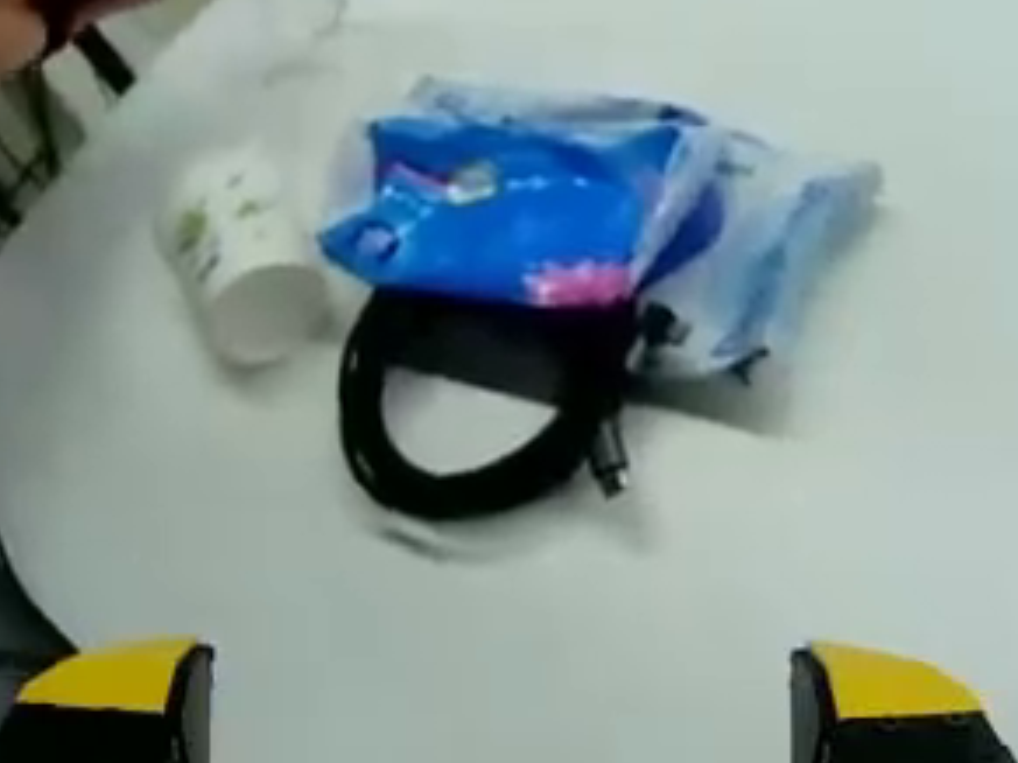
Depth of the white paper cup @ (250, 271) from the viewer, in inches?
The white paper cup @ (250, 271) sits about 11.2 inches away.

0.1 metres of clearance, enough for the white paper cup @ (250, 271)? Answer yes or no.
Yes

